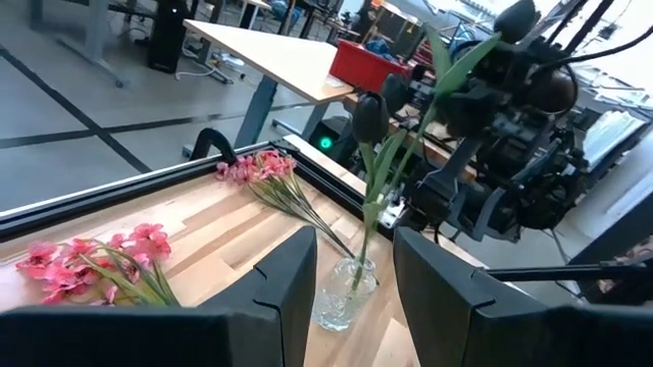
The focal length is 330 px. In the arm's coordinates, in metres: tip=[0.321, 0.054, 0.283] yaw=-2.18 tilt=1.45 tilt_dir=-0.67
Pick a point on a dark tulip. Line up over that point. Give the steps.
Dark tulip: at (370, 118)
Going straight down, the gripper lands: below the image
Offset right in the image ≈ 0.034 m
Offset up in the image ≈ 0.212 m
Image right, in the arm's axes = (cos(yaw), sin(yaw)) = (cos(-2.18), sin(-2.18)) = (-0.572, -0.820)
Image up, in the arm's axes = (-sin(yaw), cos(yaw)) = (0.820, -0.572)
Move = offset right * image right + offset up * image up = 0.034 * (-0.572, -0.820) + 0.212 * (0.820, -0.572) = (0.154, -0.149) m
Goal = tip + move = (0.321, 0.054) + (0.154, -0.149) = (0.475, -0.095) m
Distance to move = sqrt(0.154^2 + (-0.149)^2) = 0.214 m
Already lined up (within 0.02 m)? 0.214 >= 0.02, so no
